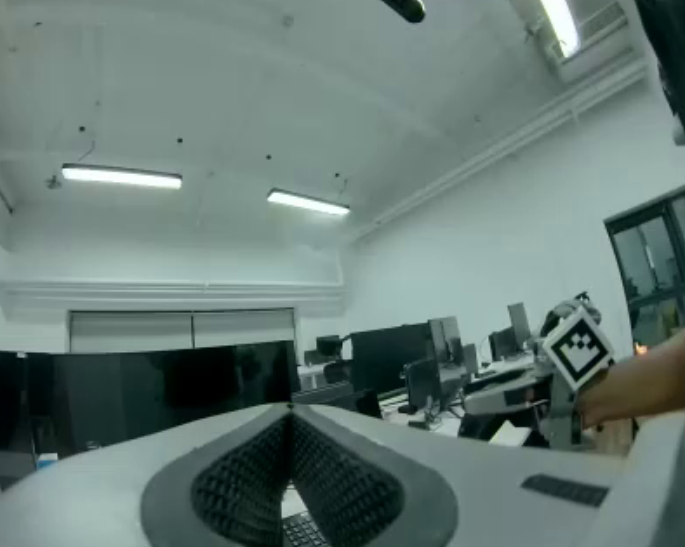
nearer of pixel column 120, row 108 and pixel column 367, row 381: Pixel column 367, row 381
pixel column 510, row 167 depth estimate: 3.2 m
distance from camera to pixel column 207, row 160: 2.9 m
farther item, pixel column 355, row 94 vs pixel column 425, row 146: Pixel column 425, row 146
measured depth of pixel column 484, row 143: 3.2 m
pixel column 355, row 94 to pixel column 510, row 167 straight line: 2.2 m
